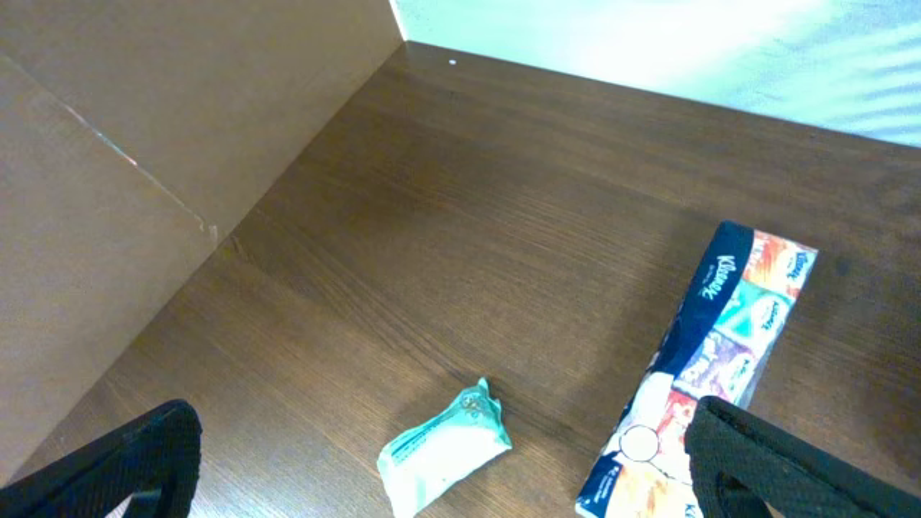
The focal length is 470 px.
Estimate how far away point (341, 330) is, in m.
0.50
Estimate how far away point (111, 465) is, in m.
0.07
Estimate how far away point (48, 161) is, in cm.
41.6
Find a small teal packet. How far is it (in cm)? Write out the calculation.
Pixel: (439, 451)
Opposite edges: (385, 489), (500, 410)
Span in pixels = sqrt((500 - 385)^2 + (489 - 410)^2) = 140 px
Actual span: about 11.1 cm
Distance = focal length * actual span / span in pixels = 470 * 11.1 / 140 = 37.3 cm
